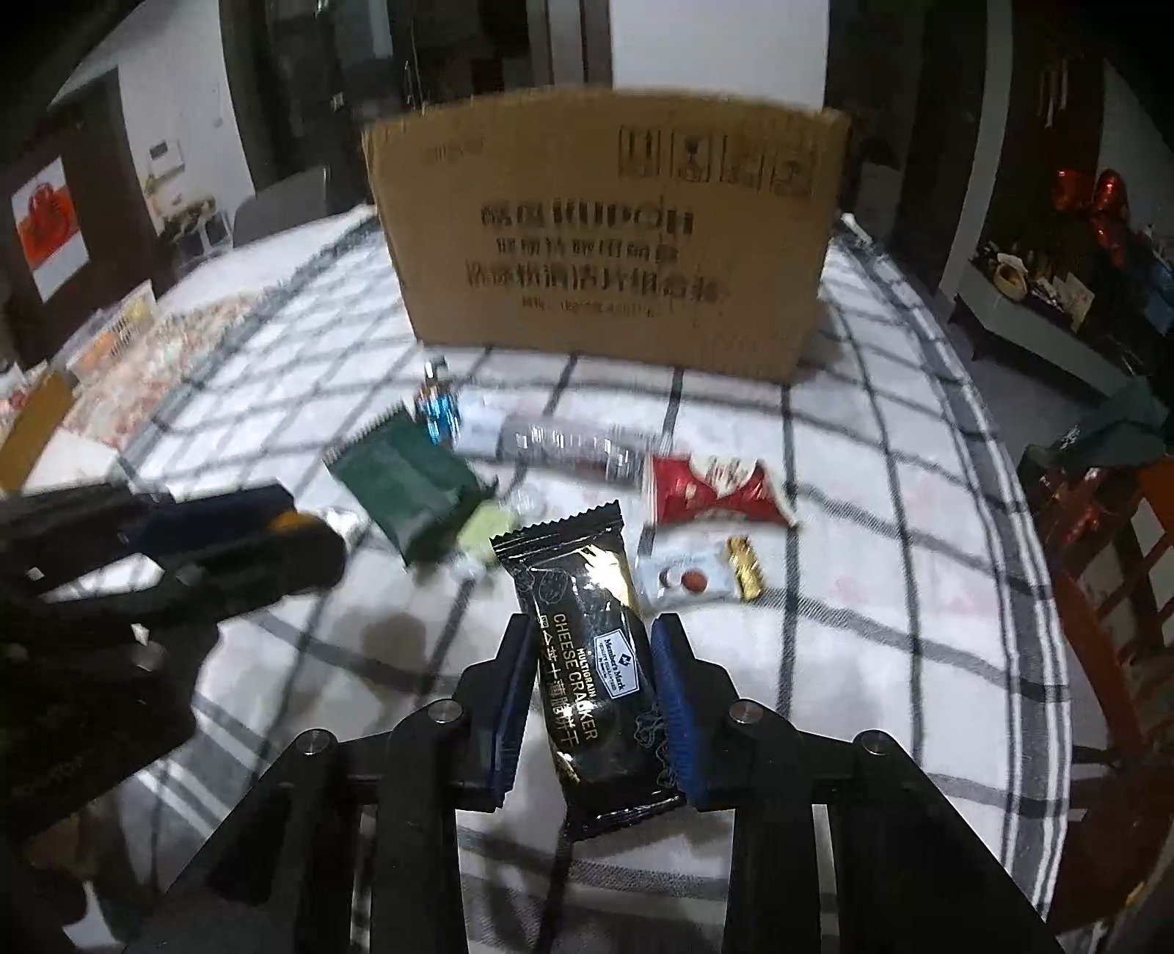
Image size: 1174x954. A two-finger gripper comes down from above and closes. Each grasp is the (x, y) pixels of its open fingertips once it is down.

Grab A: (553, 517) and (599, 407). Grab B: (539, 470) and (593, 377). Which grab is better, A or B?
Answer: A

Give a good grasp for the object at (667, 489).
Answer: [[549, 494], [599, 418]]

